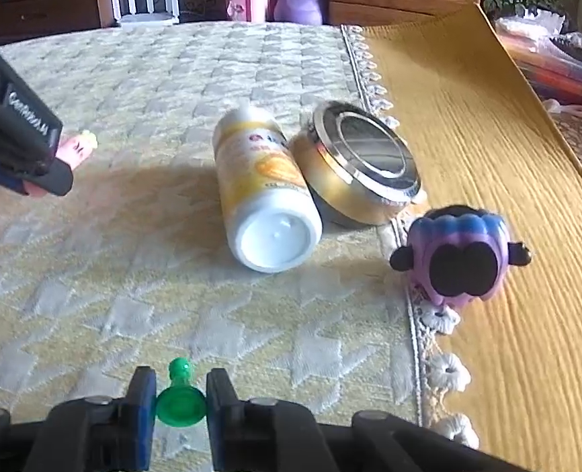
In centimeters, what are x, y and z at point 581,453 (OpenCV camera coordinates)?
(13.2, 8.9, 17.6)

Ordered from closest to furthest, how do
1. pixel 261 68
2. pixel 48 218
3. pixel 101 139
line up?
pixel 48 218
pixel 101 139
pixel 261 68

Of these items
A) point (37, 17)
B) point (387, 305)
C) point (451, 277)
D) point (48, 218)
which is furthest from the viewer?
point (37, 17)

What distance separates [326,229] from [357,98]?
0.645ft

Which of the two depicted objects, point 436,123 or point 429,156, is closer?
point 429,156

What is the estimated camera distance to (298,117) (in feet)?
1.294

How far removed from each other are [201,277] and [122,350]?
2.24 inches

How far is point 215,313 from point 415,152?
21.0 centimetres

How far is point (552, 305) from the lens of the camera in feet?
0.810

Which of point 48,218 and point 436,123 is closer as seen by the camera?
point 48,218

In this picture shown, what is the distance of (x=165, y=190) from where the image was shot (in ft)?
0.994

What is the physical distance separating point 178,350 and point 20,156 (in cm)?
10.5

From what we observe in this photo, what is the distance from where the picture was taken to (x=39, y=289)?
0.228 m

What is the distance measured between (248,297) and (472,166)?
21.4 centimetres

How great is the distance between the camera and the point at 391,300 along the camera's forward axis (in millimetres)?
240

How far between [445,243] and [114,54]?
450 mm

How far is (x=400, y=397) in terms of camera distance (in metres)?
0.196

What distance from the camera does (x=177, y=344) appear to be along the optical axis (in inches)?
8.24

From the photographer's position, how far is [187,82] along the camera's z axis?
44.6cm

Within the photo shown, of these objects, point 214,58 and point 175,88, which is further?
point 214,58

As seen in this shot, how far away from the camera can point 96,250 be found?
0.254m

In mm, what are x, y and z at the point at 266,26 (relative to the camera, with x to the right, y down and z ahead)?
(-22, -269, 608)

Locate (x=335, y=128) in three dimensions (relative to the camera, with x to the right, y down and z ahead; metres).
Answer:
(0.026, -0.059, 0.273)
